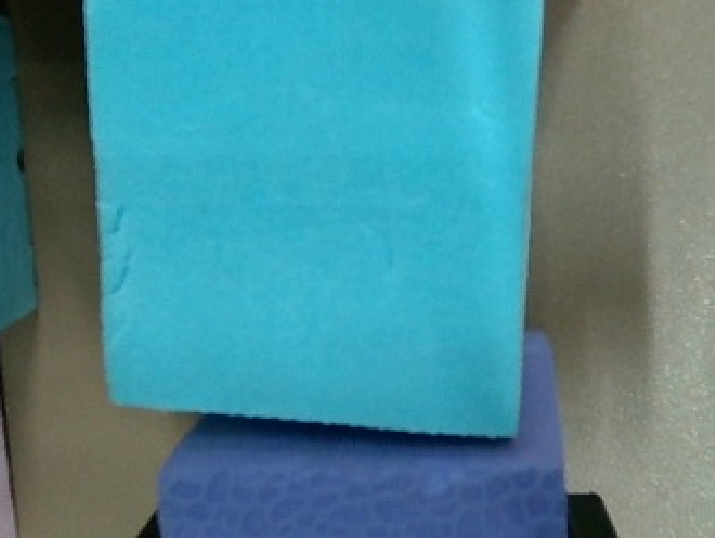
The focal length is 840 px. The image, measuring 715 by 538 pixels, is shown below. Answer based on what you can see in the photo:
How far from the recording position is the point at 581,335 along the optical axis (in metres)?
0.167

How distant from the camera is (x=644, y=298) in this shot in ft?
0.534

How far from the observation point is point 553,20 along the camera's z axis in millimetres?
154

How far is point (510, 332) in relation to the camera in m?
0.108

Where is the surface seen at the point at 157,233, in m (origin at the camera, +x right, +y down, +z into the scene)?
(-0.026, -0.005, 0.112)

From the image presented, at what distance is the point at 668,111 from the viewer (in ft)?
0.503

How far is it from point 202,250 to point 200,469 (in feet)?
0.113

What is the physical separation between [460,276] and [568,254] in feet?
0.210

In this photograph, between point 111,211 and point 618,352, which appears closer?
point 111,211

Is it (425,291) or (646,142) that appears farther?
(646,142)

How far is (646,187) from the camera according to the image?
6.20 inches

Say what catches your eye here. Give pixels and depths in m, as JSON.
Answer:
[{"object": "cyan cube", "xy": [317, 202], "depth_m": 0.107}]

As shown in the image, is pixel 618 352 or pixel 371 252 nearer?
pixel 371 252

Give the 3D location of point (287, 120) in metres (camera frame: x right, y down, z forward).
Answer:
(-0.009, -0.019, 0.105)

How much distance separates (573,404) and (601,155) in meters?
0.052

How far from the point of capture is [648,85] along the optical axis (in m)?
0.153

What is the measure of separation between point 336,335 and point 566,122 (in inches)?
2.86

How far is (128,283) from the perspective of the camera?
115mm
